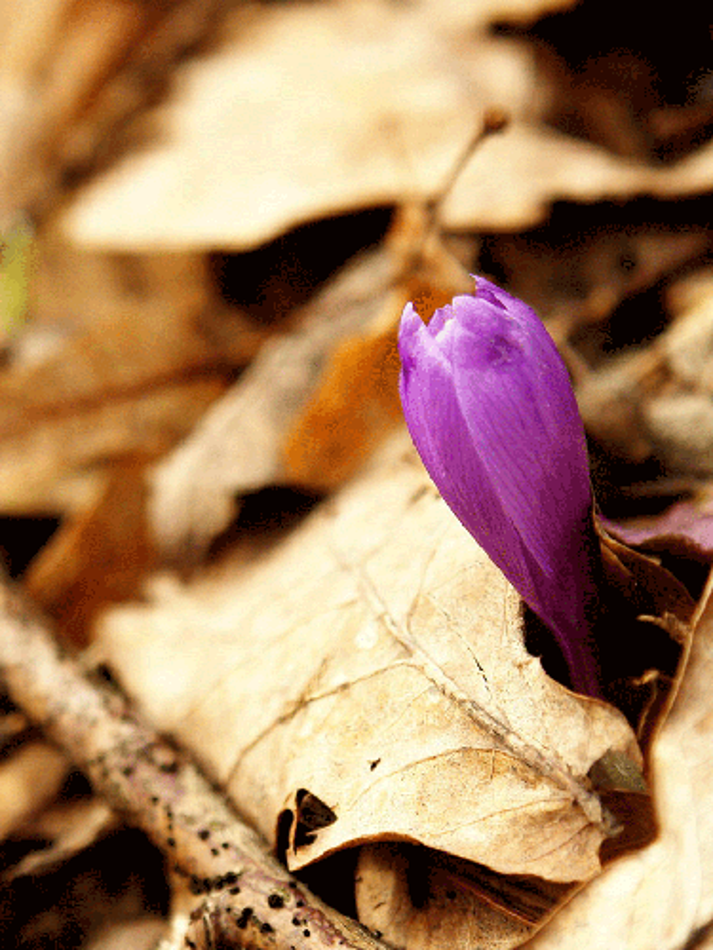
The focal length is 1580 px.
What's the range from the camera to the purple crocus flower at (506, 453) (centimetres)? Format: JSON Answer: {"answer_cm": 17.7}
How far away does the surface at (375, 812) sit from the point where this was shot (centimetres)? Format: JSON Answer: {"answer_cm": 18.8}
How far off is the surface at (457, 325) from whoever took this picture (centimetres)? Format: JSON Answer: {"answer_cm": 17.6}
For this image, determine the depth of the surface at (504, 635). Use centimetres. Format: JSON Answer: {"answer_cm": 19.2}
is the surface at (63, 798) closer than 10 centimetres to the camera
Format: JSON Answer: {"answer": false}
